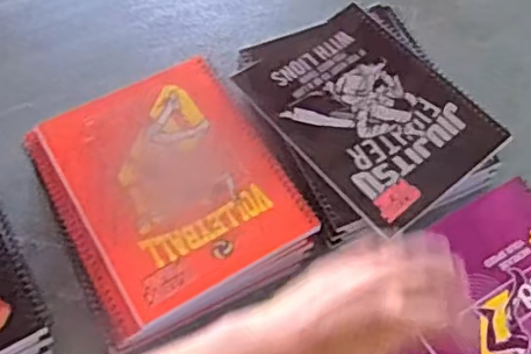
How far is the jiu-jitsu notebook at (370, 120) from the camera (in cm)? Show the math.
Endpoints: (301, 30), (421, 221)
Physical size ≈ 19.3 cm
Size in the image = √((421 - 301)² + (221 - 30)²) = 226 px
Focal length ≈ 670 px
Depth = focal length × physical size / size in the image = 670 × 19.3 / 226 = 57.2 cm
